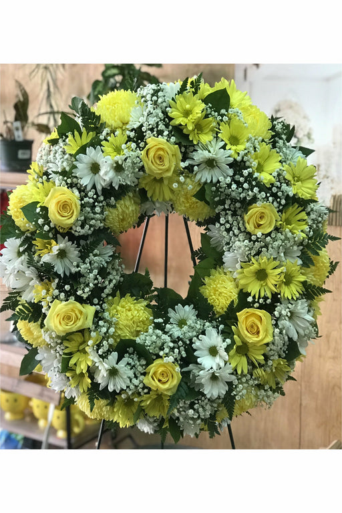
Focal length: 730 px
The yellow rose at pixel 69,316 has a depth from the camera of 1.21 m.
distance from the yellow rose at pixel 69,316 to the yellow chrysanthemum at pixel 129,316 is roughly 0.11 m
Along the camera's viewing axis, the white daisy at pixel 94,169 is 1.23 m out.
